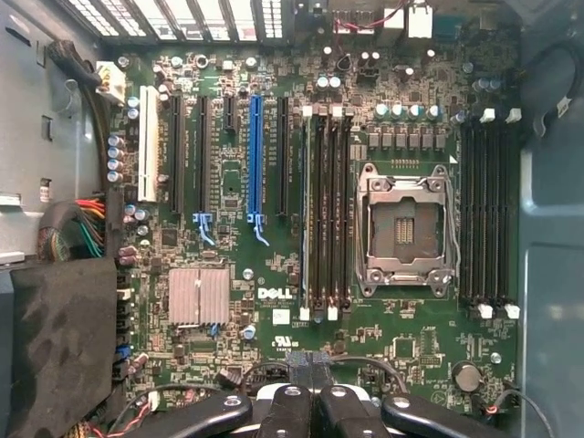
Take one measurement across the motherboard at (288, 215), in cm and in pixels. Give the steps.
Real span ≈ 30.5 cm
Edges: (125, 214), (515, 217)
Apparent span = sqrt((515 - 125)^2 + (217 - 214)^2) = 390 px
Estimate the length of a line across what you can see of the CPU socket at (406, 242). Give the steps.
Real span ≈ 8.4 cm
Edges: (406, 176), (406, 285)
Apparent span = 285 - 176 = 109 px
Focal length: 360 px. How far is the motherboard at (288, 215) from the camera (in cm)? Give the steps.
Depth = focal length * real span / apparent span = 360 * 30.5 / 390 = 28.2 cm
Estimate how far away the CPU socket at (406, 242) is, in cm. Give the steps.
Depth = focal length * real span / apparent span = 360 * 8.4 / 109 = 27.7 cm
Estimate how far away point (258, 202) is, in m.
0.275
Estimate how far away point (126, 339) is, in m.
0.274
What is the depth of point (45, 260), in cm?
20.9
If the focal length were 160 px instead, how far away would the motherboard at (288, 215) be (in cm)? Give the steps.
Depth = focal length * real span / apparent span = 160 * 30.5 / 390 = 12.5 cm
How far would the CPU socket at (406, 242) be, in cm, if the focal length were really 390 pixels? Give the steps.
Depth = focal length * real span / apparent span = 390 * 8.4 / 109 = 30.1 cm
